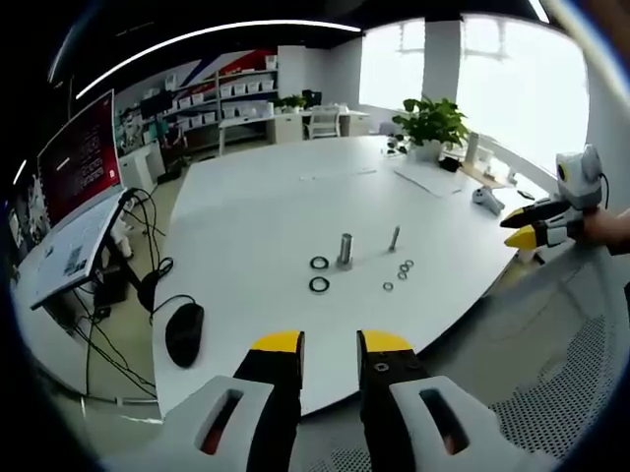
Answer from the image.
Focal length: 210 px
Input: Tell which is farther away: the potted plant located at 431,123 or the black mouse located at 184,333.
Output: potted plant
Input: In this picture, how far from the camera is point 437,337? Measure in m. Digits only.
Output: 0.271
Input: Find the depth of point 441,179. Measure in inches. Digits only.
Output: 30.5
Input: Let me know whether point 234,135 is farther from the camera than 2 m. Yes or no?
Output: yes
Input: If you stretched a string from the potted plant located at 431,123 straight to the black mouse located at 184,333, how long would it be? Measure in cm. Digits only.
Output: 118.5
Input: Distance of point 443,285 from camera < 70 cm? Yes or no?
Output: yes
